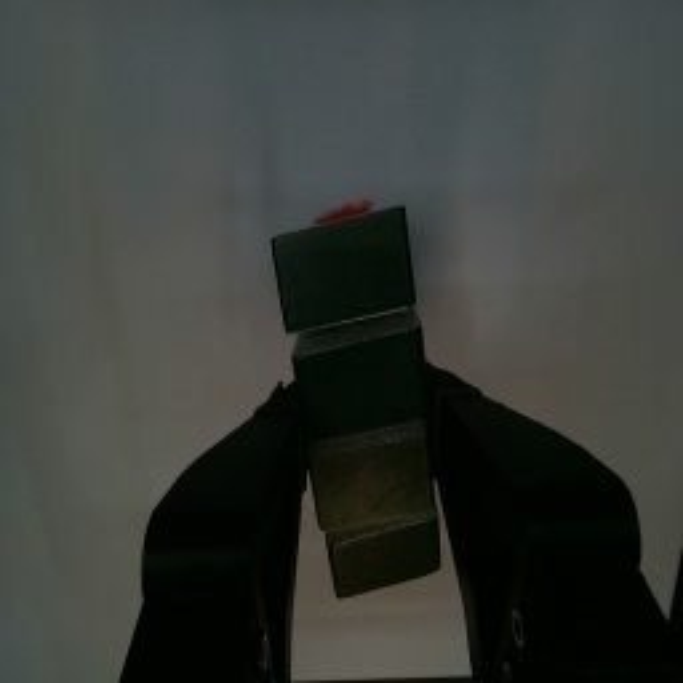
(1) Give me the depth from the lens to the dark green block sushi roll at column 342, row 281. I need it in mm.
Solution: Roughly 114mm from the viewpoint.
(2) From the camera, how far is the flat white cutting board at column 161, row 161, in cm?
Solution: The depth is 16.7cm.
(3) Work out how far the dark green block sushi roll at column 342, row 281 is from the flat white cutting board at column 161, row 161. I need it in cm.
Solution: Just about 9.9cm.
